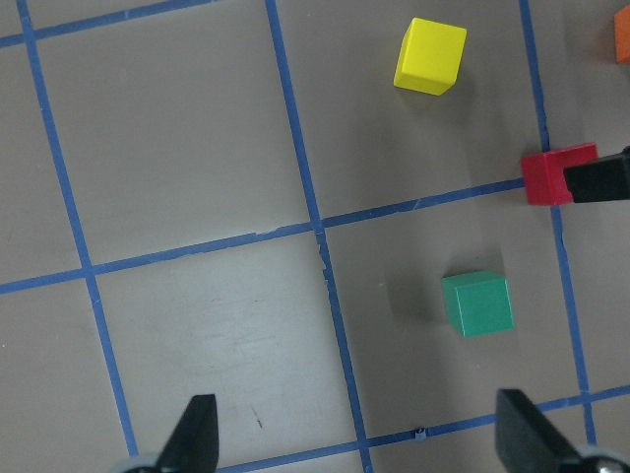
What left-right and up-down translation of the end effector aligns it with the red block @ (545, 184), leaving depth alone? 0.197 metres right and 0.077 metres up
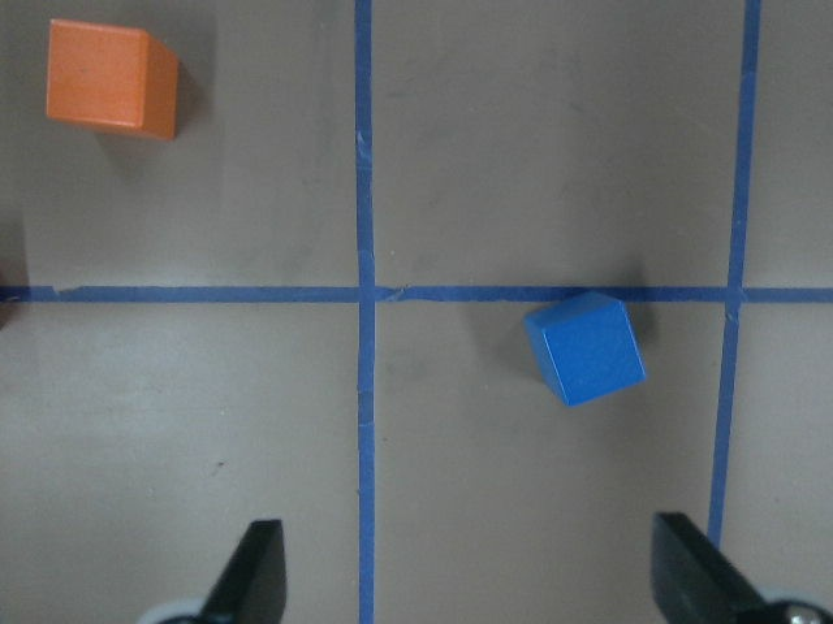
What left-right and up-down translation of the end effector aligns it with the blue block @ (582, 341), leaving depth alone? 0.079 metres right and 0.021 metres up
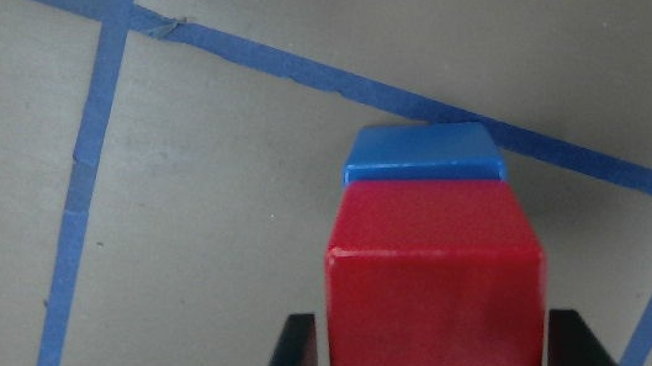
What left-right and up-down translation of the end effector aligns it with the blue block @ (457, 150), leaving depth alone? 0.010 metres right and 0.049 metres up
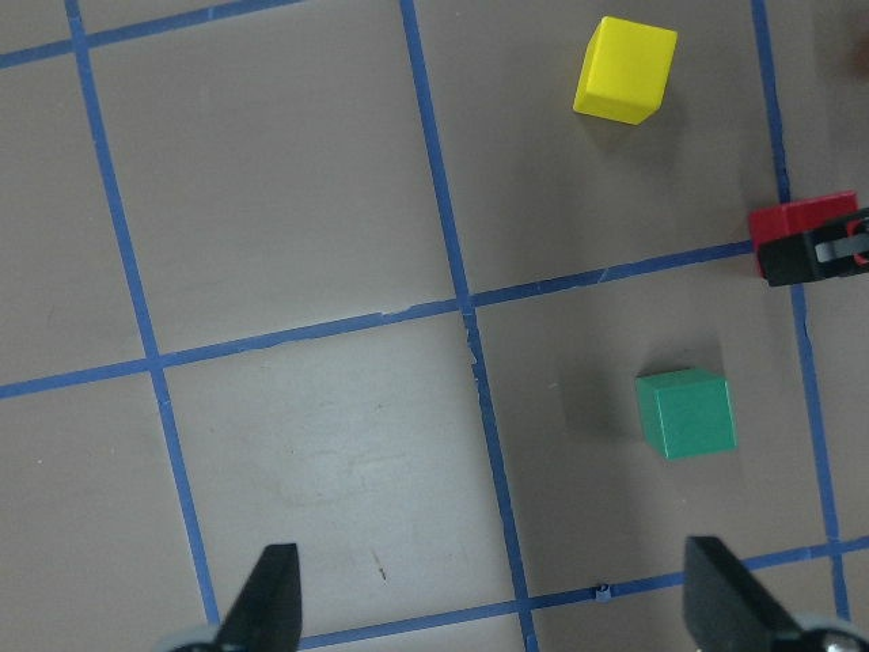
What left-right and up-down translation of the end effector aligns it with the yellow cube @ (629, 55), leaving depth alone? 0.106 metres right and 0.202 metres up
